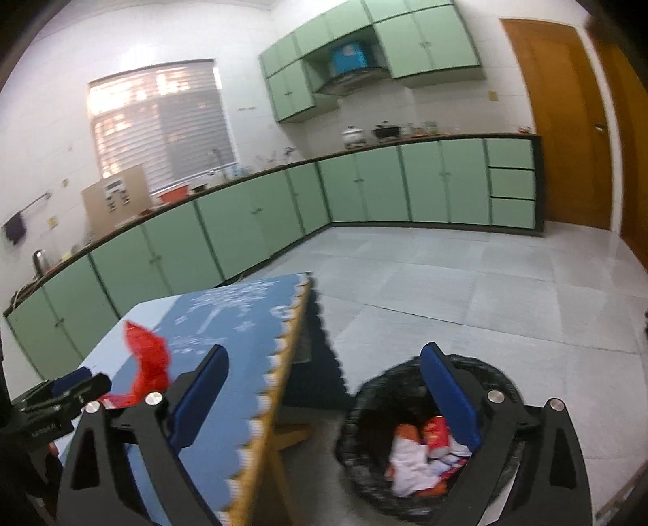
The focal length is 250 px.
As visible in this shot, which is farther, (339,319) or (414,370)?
(339,319)

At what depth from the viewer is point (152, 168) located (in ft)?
5.58

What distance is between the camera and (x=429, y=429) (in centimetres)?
44.2

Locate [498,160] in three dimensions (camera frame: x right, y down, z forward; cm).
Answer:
(127.8, -84.1, 134.6)

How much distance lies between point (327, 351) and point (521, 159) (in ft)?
6.05

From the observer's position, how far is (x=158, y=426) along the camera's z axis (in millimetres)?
53

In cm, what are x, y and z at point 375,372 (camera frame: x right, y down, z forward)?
(19.1, 35.9, 85.6)

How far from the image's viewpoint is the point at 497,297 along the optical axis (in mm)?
1003

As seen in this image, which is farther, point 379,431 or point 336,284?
point 336,284

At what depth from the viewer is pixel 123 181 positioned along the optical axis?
1308 mm

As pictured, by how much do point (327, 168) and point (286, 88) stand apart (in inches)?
45.85

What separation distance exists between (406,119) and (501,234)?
4.875 ft

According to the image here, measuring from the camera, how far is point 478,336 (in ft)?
2.77

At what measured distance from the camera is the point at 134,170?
1.36m

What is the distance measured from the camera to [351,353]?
0.99m

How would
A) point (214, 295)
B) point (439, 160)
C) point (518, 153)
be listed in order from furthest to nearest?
point (439, 160)
point (518, 153)
point (214, 295)

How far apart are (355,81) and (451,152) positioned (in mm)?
1223

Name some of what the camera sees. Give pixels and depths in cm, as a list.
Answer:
- red cup (435, 435): 41.9 cm
- black-lined trash bin (365, 409): 42.1 cm
